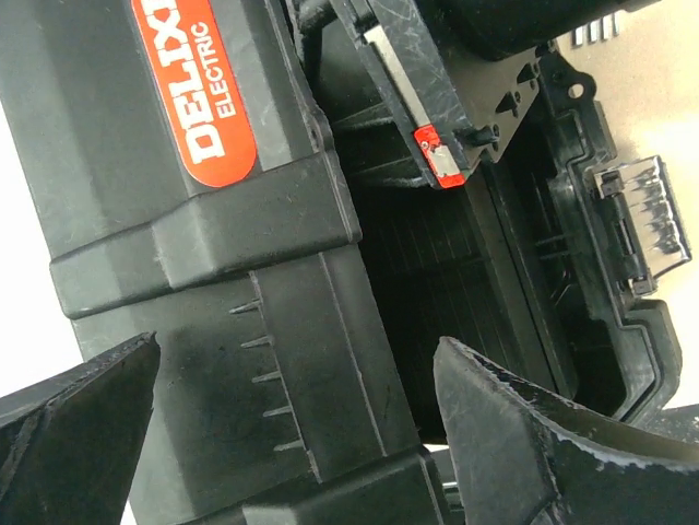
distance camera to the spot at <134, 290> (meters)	0.15
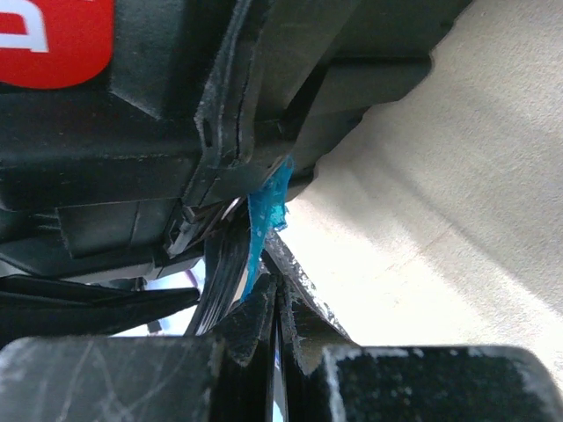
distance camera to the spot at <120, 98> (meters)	0.08
